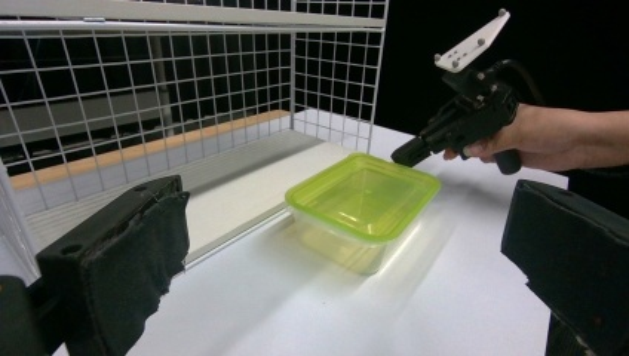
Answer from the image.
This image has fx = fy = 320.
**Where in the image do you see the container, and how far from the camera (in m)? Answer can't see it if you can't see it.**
x=364, y=196, 0.39 m

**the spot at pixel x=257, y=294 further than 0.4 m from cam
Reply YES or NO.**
NO

